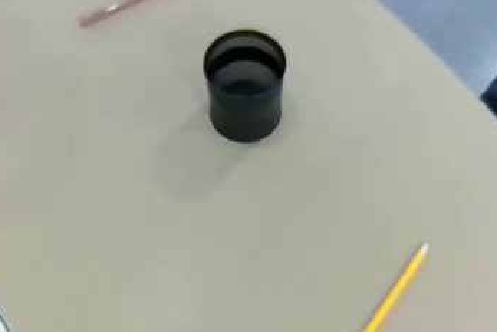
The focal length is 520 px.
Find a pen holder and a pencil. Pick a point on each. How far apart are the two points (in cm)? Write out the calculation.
Pen holder: at (243, 62), depth ≈ 54.9 cm
Pencil: at (412, 266), depth ≈ 51.3 cm
Difference across the image ≈ 28.1 cm
Depth difference = 54.9 - 51.3 = 3.6 cm
Distance = √(difference across the image² + depth difference²) = √(28.1² + 3.6²) = 28.3 cm
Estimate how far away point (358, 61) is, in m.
0.600
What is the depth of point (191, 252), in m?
0.549
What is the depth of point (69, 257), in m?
0.560
